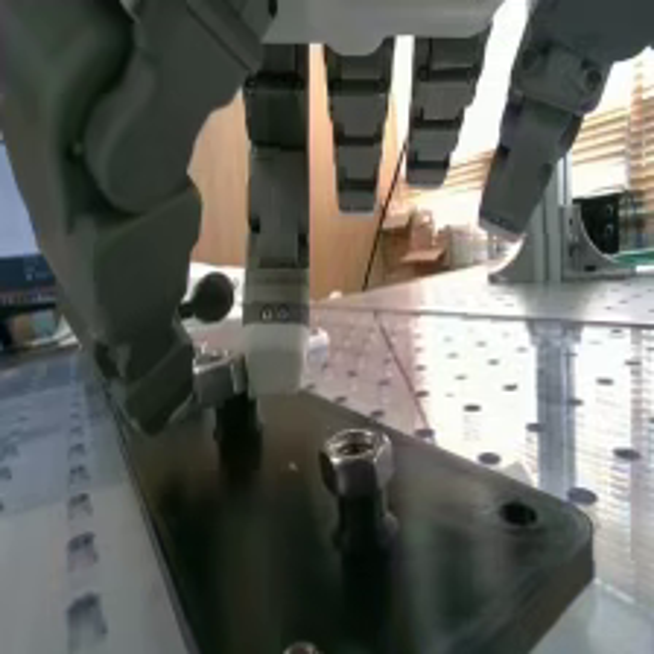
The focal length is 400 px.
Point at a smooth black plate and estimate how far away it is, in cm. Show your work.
Position in the image: (252, 559)
Opposite edges: (153, 525), (588, 525)
Size in pixels = 588 − 153 = 435 px
Physical size ≈ 9.0 cm
Distance = focal length × physical size / size in pixels = 400 × 9.0 / 435 = 8.3 cm
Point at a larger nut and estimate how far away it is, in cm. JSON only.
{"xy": [351, 462], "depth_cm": 7.2}
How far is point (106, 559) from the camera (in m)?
0.10
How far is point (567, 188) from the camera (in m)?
0.44
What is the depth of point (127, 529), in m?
0.11
